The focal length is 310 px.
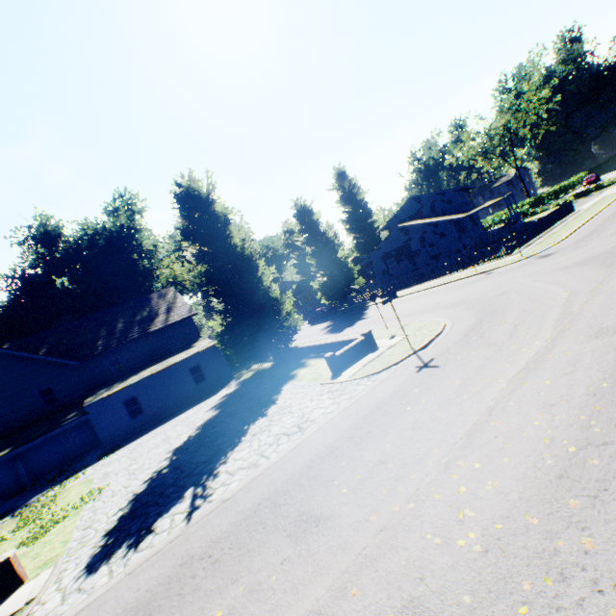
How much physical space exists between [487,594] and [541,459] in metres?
2.33

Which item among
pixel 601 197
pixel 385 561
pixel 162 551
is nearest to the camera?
pixel 385 561

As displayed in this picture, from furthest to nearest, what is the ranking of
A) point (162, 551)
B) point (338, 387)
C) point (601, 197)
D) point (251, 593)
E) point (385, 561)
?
point (601, 197) → point (338, 387) → point (162, 551) → point (251, 593) → point (385, 561)

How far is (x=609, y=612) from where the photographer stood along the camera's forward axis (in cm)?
293

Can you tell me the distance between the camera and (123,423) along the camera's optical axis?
22.5 m

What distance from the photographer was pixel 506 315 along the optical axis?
11672 mm

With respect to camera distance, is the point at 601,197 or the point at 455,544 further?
the point at 601,197

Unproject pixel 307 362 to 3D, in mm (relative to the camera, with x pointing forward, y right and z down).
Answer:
(19672, -31, 3473)

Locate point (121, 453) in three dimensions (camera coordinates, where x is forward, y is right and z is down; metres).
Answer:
(18.45, -11.16, 8.74)

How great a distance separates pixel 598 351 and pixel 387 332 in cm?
1052

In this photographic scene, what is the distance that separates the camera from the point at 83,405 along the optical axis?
2352 cm

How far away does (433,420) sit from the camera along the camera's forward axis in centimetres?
723

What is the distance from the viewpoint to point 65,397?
25094 millimetres

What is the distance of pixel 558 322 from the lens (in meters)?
9.14

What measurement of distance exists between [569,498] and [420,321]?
40.9 ft

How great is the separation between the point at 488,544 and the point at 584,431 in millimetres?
2615

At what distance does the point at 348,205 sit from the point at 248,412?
57990mm

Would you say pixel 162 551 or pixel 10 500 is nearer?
pixel 162 551

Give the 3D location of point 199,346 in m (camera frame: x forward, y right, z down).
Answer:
(27.14, -9.54, 3.43)

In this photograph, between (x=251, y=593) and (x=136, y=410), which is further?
(x=136, y=410)

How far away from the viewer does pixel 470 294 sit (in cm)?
1756

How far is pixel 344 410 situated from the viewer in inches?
392

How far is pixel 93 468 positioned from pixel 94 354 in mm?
11323
